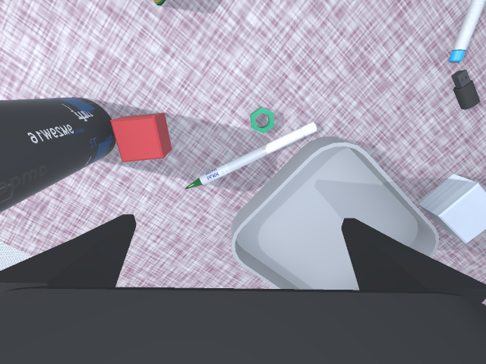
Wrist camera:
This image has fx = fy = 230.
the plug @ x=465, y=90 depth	7.8 in.
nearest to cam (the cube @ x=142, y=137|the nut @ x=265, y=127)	The cube.
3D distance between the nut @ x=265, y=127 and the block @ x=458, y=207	7.9 in.
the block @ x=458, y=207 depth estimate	8.7 in.
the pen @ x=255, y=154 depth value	8.3 in.
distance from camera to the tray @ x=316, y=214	9.6 in.
